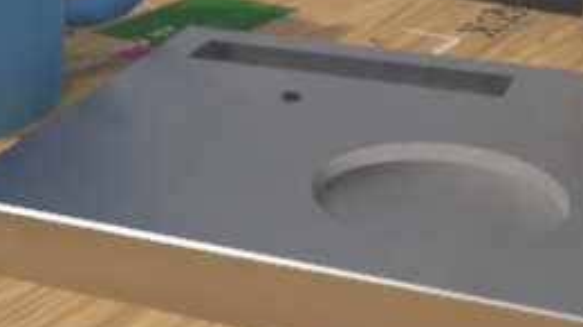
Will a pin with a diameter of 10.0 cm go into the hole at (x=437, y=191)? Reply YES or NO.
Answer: NO
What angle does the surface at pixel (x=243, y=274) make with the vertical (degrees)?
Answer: 0°
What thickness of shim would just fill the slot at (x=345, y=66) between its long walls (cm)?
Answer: 1.7 cm
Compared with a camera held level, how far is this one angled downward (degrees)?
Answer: 24°
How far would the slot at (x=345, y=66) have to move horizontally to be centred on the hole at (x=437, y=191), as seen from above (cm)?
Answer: 8.2 cm
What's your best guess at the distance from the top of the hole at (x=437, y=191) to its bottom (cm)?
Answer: 0.4 cm
